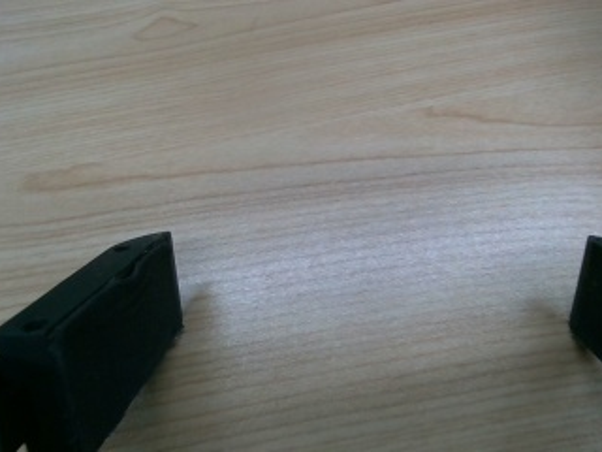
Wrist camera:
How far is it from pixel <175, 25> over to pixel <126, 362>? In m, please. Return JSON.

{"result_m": 0.120}

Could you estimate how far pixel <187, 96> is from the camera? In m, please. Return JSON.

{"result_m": 0.129}

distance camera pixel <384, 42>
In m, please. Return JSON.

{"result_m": 0.134}

